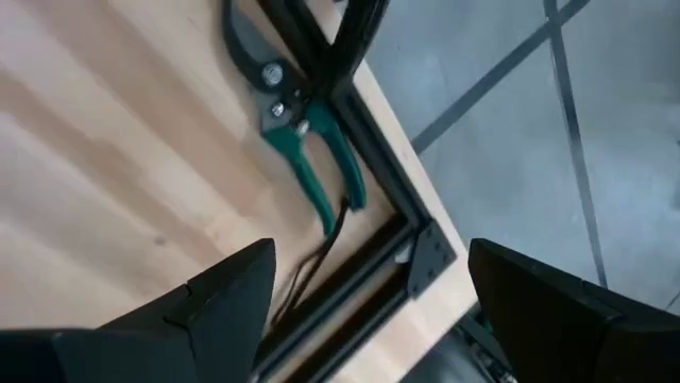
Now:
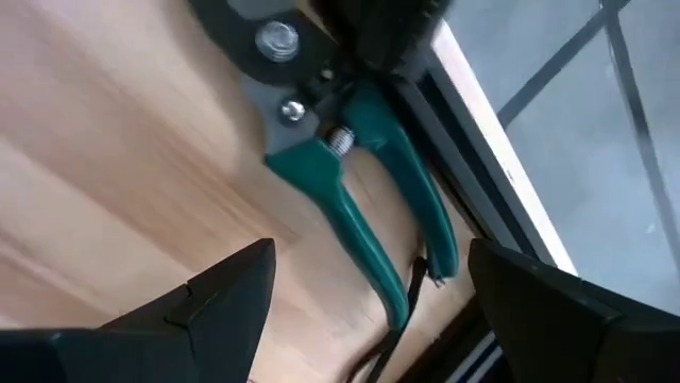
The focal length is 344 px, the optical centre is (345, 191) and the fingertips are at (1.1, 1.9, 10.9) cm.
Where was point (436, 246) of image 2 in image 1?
[353, 191]
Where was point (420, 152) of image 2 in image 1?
[345, 137]
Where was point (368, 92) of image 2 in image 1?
[318, 103]
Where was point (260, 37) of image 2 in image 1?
[264, 72]
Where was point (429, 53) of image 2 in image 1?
[351, 86]
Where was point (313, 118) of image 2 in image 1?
[289, 114]
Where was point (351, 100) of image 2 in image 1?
[309, 106]
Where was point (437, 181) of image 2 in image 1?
[356, 153]
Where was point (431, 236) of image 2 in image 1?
[351, 185]
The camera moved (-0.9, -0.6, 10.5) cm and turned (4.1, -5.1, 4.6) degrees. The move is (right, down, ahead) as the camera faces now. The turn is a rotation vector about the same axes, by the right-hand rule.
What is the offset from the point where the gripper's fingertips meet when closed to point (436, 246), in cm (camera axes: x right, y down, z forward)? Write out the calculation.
Match in image 1: (353, 191)
Lens distortion: small
With the camera's turn undone = (353, 191) rotated by (-4.1, 5.1, -4.6) degrees = (385, 214)
Shift in x = 385 − 436 = -51 px
Pixels from centre = 385 − 345 = 40 px
Depth = (focal length × move right − pixels from centre × move ahead) ÷ shift = (344 × (-0.9) − 40 × 10.5) ÷ (-51) = (-309.6 − 420) ÷ (-51) = -729.6 ÷ (-51) = 14.3 cm
Right of the camera = (x − centre x) × depth ÷ focal length = (436 − 345) × 14.3 ÷ 344 = 3.8 cm
Down from the camera = (y − centre y) × depth ÷ focal length = (246 − 191) × 14.3 ÷ 344 = 2.3 cm
Offset = (right, down, depth) − fingertips = (3.8, 2.3, 14.3) − (1.1, 1.9, 10.9) = (2.7, 0.4, 3.4) cm
Between the fingers? no
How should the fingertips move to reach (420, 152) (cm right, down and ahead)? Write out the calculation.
Match in image 1: (345, 137)
Lens distortion: small
With the camera's turn undone = (345, 137) rotated by (-4.1, 5.1, -4.6) degrees = (372, 161)
Shift in x = 372 − 420 = -48 px
Pixels from centre = 372 − 345 = 27 px
Depth = (focal length × move right − pixels from centre × move ahead) ÷ shift = (344 × (-0.9) − 27 × 10.5) ÷ (-48) = (-309.6 − 283.5) ÷ (-48) = -593.1 ÷ (-48) = 12.4 cm
Right of the camera = (x − centre x) × depth ÷ focal length = (420 − 345) × 12.4 ÷ 344 = 2.7 cm
Down from the camera = (y − centre y) × depth ÷ focal length = (152 − 191) × 12.4 ÷ 344 = -1.4 cm
Offset = (right, down, depth) − fingertips = (2.7, -1.4, 12.4) − (1.1, 1.9, 10.9) = (1.6, -3.3, 1.5) cm
Between the fingers? no
